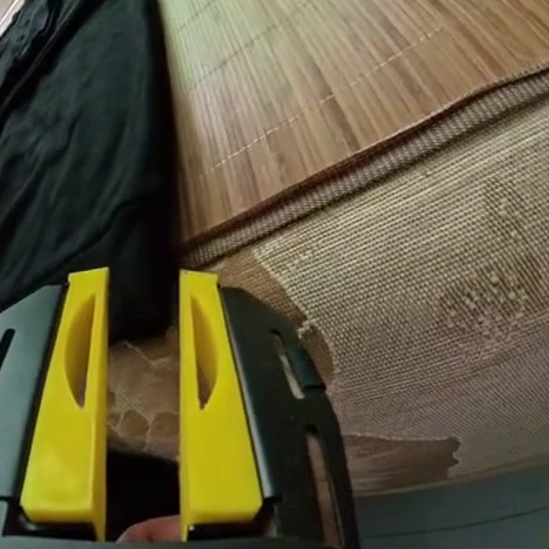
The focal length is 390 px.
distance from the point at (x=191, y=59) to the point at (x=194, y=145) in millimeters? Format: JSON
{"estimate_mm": 77}

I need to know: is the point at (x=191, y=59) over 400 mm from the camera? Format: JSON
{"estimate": false}

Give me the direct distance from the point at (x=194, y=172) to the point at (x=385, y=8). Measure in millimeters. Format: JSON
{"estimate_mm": 134}

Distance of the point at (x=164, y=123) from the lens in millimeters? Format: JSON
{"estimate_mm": 227}

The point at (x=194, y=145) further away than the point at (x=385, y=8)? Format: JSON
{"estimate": true}

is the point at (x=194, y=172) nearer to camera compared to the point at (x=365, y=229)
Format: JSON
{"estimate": false}

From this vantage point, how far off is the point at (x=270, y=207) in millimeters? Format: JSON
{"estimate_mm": 177}

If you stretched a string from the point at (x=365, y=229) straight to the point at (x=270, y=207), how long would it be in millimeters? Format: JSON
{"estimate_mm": 45}

